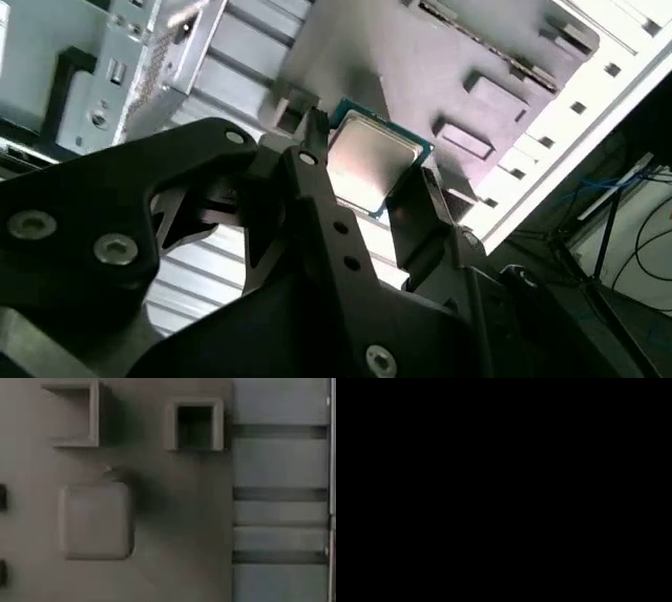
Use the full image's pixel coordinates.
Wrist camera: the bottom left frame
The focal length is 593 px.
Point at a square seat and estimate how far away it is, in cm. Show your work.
Position in the image: (96, 519)
Edge pixels: (58, 520), (132, 520)
Span in pixels = 132 - 58 = 74 px
True span: about 2.8 cm
Depth = focal length * true span / span in pixels = 593 * 2.8 / 74 = 22.4 cm
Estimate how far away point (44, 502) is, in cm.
36.8
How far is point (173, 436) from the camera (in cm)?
32.8
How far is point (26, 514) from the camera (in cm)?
36.8
